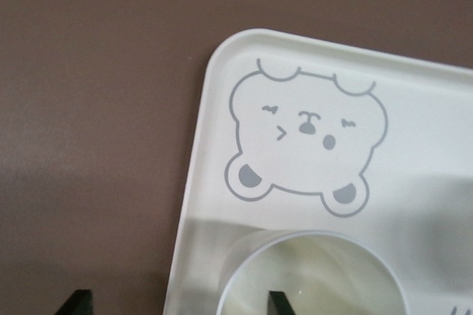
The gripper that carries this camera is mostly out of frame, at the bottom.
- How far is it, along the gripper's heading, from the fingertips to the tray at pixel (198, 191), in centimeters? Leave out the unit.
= 4.9
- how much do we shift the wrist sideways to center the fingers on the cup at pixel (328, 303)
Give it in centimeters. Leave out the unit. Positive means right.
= 8.3
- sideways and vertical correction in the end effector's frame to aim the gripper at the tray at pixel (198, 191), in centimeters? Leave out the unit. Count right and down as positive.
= 0.9, -5.5
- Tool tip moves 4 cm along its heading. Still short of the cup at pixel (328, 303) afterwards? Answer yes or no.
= no
